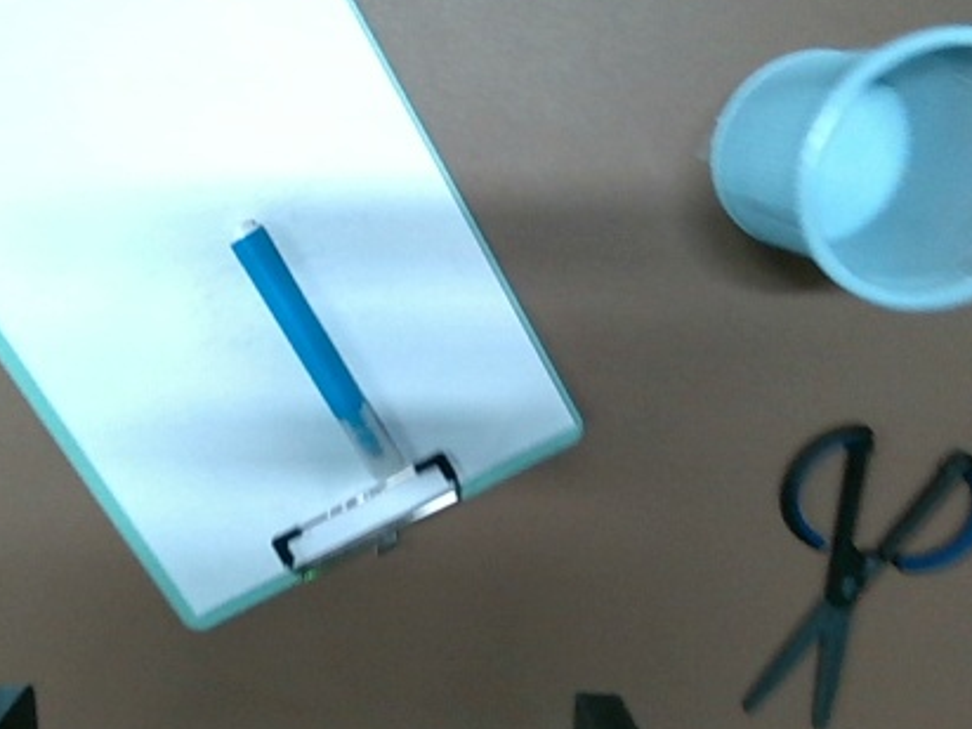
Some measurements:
1. Should a stitched panorama frame go on the left or right edge to reveal more space on the pale blue cup's side of the gripper? Return JSON.
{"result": "right"}
2. Does a leftward nudge carry the scissors away from the centre or toward the centre of the image? Return JSON.
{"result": "toward the centre"}
3. Which way, left or right, should the robot turn its wrist to bring the scissors to the middle of the picture? Return JSON.
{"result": "right"}
4. If the gripper moved right, as seen from its wrist camera, would that carry it toward the pale blue cup? Return JSON.
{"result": "yes"}
